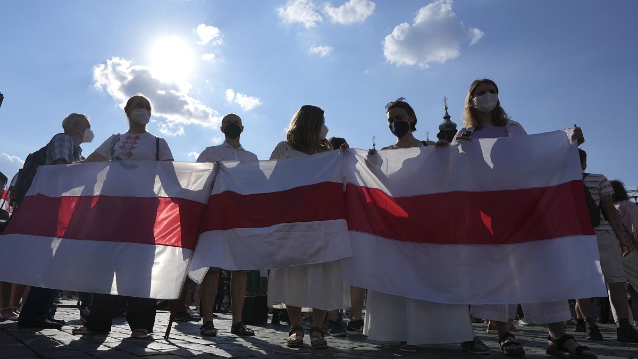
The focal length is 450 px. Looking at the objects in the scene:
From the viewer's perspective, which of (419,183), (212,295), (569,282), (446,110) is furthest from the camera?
(446,110)

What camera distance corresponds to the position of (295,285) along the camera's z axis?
3.99 m

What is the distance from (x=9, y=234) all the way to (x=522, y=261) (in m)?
4.94

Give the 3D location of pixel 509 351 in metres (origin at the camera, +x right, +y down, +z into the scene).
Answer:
(1.49, 1.34, 3.53)

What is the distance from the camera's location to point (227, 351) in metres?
3.41

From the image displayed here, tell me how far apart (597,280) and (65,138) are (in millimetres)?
5492

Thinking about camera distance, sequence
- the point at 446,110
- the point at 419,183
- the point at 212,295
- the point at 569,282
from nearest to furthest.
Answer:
the point at 569,282 → the point at 419,183 → the point at 212,295 → the point at 446,110

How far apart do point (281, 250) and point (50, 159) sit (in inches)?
125

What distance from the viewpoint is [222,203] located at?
4324 mm

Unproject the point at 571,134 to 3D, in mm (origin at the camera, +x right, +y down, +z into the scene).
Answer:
(2172, -384, 3873)

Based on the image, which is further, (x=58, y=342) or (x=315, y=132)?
(x=315, y=132)

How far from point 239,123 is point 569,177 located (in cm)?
364

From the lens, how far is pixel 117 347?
337cm

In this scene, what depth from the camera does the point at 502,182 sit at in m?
3.90

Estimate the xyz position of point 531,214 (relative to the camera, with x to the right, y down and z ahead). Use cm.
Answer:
(177, 29, 375)

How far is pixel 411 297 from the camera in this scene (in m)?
3.63

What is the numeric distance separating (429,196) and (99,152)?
3.32m

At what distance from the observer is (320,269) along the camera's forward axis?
3.95 m

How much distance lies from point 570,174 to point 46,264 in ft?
15.6

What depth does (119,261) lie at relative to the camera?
4.03 metres

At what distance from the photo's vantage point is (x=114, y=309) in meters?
4.32

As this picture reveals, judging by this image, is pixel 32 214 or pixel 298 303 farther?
pixel 32 214

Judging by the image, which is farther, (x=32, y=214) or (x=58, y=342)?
(x=32, y=214)
